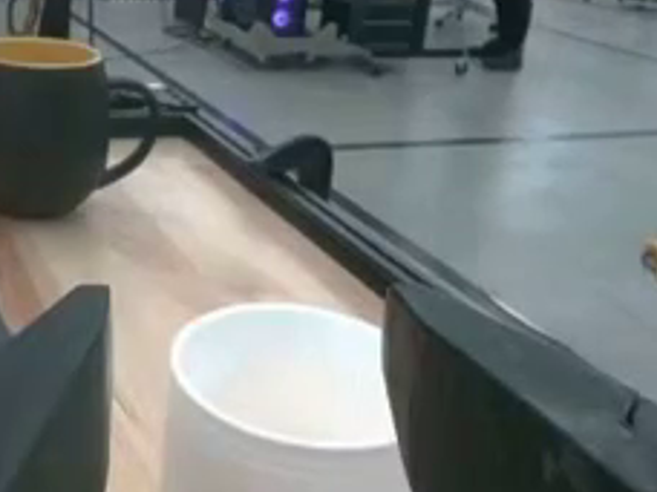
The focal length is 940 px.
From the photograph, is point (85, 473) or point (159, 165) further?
point (159, 165)

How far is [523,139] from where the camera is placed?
4.166 metres

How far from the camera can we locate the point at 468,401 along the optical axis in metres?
0.087

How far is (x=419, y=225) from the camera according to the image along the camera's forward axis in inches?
125.04

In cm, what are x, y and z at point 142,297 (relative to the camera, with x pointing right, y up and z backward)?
(-10.8, -3.0, -53.2)

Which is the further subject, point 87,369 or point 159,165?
point 159,165

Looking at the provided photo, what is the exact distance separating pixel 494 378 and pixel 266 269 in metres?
0.524

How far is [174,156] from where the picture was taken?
765mm

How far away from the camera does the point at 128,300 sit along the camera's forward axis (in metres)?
0.527

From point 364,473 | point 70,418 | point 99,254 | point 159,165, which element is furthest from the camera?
point 159,165

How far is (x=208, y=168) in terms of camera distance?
2.483 ft

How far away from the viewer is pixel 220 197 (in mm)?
701

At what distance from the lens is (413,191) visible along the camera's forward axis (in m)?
3.464

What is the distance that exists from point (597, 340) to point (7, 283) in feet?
7.767

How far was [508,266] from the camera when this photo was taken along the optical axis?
3.019 meters

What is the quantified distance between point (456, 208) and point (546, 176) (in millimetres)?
592

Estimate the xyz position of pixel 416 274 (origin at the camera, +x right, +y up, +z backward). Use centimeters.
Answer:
(5.1, -1.6, -59.6)

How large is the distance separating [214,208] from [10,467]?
62.3 cm

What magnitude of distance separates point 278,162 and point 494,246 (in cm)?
245.9

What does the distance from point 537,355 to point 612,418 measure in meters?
0.013

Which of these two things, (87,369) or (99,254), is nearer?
(87,369)

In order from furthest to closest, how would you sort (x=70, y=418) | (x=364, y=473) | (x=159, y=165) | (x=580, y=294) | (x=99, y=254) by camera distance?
(x=580, y=294) → (x=159, y=165) → (x=99, y=254) → (x=364, y=473) → (x=70, y=418)

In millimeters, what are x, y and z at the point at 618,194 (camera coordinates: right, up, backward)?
(1068, 208, -3768)
